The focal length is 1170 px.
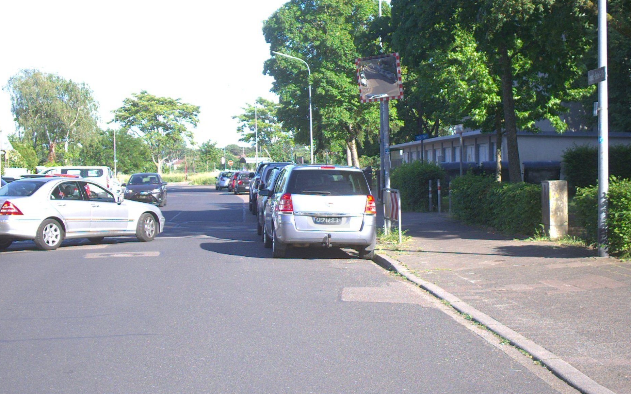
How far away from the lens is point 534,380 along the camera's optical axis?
310 inches

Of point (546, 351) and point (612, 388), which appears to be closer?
point (612, 388)

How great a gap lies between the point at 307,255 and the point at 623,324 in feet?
27.3

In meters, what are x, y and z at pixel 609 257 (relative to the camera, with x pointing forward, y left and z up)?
(15.71, -3.96, -0.81)

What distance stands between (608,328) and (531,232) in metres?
11.0

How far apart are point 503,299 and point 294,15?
2546 inches

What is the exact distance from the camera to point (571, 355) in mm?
8953

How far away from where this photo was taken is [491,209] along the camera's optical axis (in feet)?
84.6

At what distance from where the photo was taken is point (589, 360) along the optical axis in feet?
28.7

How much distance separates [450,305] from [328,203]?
7.42m

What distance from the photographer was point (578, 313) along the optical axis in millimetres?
11029

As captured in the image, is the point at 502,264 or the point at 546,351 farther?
the point at 502,264

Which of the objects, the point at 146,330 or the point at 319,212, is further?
the point at 319,212

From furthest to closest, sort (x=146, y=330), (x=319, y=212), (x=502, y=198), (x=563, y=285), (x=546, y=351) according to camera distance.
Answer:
1. (x=502, y=198)
2. (x=319, y=212)
3. (x=563, y=285)
4. (x=146, y=330)
5. (x=546, y=351)

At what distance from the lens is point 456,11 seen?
26410mm

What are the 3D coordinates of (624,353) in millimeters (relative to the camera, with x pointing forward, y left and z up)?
(8948, -2367, -1190)

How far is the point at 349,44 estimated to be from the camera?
7370 cm

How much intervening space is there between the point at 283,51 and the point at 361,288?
64.9m

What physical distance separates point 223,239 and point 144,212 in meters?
3.30

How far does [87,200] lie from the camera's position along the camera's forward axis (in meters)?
23.4

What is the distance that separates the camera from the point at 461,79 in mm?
35798

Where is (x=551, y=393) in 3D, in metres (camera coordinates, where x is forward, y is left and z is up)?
(7.37, -1.49, -1.24)

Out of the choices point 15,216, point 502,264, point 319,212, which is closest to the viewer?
point 502,264
